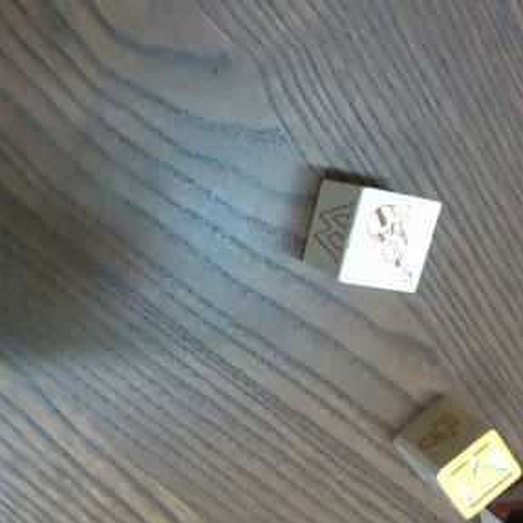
In the photo, is the white cube at [370, 234] right or left of the yellow-faced cube at [452, 447]? -> left
Is the white cube at [370, 234] too wide to go between the gripper's fingers at their full opening of 0.9 inches? (yes/no) -> yes
Quick one: in the image, is the yellow-faced cube at [452, 447] down or up from the white cube at [370, 234]? -> down
